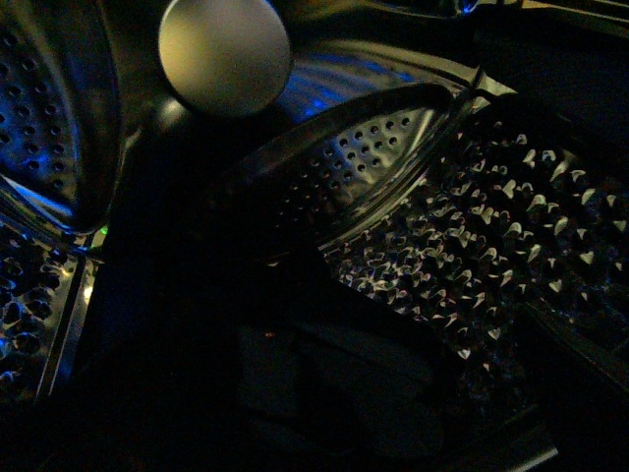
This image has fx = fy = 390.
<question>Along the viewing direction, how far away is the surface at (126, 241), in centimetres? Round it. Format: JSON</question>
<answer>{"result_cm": 39}</answer>
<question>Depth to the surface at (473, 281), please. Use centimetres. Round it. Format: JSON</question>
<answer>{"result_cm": 37}</answer>
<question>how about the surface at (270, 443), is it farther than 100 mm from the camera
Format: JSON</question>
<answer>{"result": true}</answer>
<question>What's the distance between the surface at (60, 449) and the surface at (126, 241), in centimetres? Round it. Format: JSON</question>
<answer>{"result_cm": 36}</answer>
